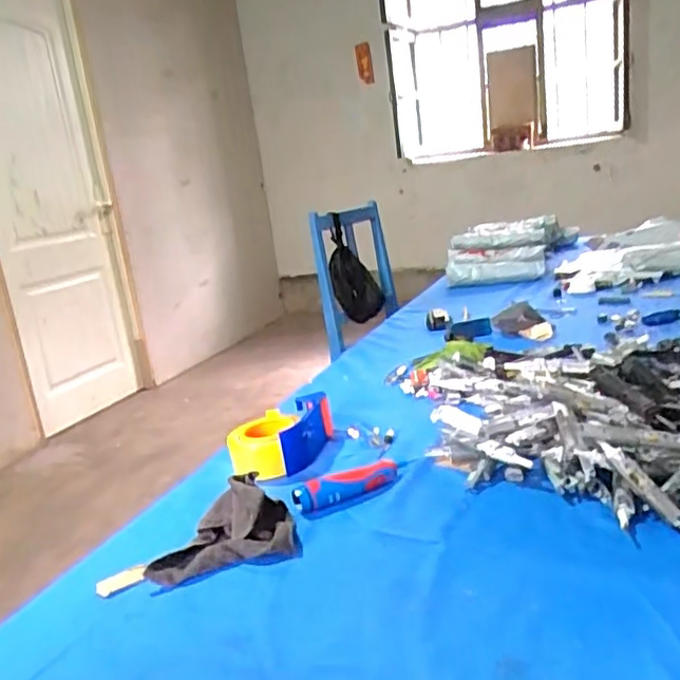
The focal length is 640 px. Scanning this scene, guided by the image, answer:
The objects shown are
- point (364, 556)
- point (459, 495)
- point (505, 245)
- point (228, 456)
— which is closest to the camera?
point (364, 556)

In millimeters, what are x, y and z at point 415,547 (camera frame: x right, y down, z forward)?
(73, 201, 625)

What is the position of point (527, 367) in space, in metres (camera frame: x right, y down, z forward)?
(0.243, 0.036, 0.835)

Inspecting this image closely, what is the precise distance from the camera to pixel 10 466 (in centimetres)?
245.4

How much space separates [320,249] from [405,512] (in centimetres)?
159.0

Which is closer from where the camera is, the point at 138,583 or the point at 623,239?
the point at 138,583

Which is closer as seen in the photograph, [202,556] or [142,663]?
[142,663]

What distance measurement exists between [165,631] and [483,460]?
376 millimetres

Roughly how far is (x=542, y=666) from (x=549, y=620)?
0.05m

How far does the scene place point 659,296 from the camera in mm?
1390

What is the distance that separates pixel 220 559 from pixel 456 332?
0.77m

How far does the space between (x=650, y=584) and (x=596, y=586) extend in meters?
0.04

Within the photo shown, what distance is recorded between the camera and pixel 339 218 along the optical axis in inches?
79.51

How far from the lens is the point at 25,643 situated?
570 millimetres

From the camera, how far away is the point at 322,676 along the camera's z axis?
1.595ft

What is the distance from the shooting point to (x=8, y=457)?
2.52 m

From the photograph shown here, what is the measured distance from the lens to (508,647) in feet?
1.60

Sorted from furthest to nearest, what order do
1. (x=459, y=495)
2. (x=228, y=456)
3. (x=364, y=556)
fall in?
(x=228, y=456)
(x=459, y=495)
(x=364, y=556)

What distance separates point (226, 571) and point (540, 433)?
0.38 m

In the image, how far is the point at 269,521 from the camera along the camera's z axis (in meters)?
0.69

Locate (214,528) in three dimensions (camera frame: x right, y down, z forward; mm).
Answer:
(-134, 202, 692)

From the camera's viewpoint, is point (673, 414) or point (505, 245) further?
point (505, 245)

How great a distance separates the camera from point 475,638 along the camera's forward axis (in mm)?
501
